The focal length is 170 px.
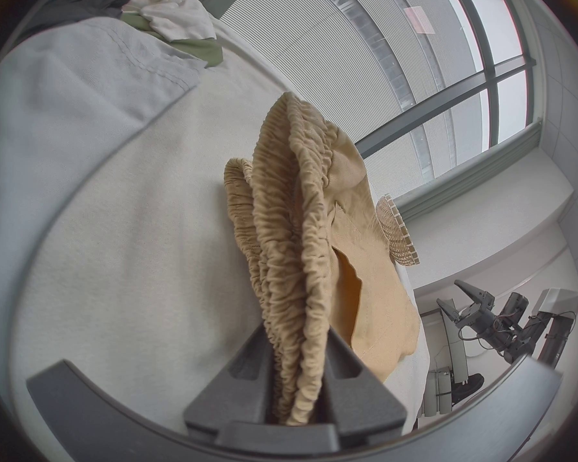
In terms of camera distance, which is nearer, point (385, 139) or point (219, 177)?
point (219, 177)

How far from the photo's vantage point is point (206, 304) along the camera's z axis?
66 mm

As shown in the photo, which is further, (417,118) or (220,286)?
(417,118)

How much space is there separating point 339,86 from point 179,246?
1.30 metres

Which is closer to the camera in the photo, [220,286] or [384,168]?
[220,286]

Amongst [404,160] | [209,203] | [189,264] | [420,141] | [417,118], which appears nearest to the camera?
[189,264]

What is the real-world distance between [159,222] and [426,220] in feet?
7.20

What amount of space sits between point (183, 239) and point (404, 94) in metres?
1.56

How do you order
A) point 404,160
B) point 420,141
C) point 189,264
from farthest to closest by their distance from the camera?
point 404,160 > point 420,141 > point 189,264

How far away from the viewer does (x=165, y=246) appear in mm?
61

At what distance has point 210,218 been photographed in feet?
0.28

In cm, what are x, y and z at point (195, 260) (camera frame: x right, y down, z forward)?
(-4.3, 1.4, 7.0)

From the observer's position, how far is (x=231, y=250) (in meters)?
0.09

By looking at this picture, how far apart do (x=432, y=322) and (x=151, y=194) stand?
2.62m

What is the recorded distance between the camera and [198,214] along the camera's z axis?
0.264ft

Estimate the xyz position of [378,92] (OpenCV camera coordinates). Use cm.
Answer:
(63.0, -97.8, 86.5)

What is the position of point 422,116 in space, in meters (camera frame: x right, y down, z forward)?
(0.987, -0.848, 0.864)

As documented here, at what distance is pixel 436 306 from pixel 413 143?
74.87 inches

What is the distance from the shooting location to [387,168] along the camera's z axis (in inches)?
50.67

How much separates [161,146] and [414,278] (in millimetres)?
2102

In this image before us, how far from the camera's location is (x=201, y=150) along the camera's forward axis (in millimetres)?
96

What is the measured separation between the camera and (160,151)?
0.07 m

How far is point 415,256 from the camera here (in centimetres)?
43.2
